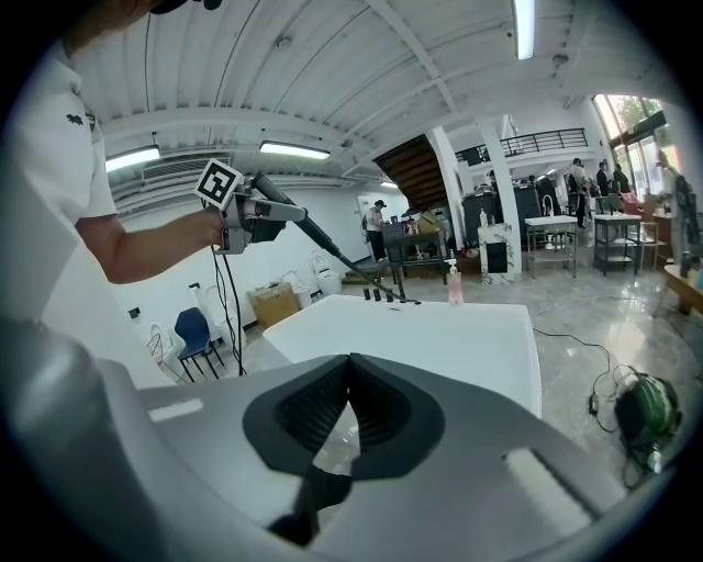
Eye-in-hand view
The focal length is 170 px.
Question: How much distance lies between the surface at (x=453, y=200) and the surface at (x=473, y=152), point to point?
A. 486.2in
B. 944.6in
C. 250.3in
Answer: C

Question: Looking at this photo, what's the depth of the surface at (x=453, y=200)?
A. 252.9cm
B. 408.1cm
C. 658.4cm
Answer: A

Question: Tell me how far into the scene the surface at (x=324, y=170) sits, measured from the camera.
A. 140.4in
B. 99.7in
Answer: A

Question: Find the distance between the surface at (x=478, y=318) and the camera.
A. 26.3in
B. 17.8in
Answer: A

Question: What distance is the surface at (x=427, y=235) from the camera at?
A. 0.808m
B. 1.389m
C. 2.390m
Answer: C

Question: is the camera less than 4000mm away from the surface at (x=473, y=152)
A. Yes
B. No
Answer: B

